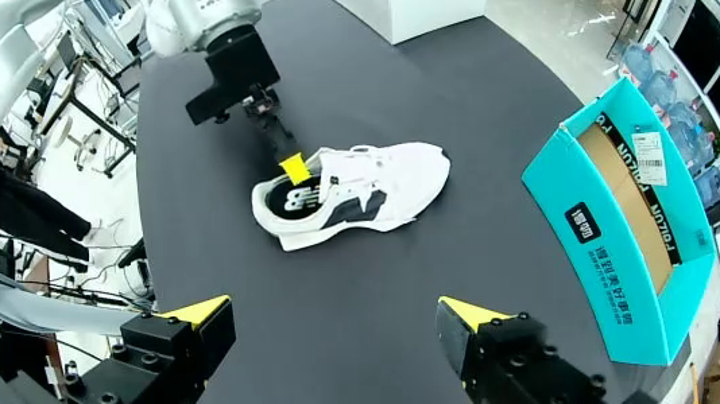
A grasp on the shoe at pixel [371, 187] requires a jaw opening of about 10.6 centimetres.
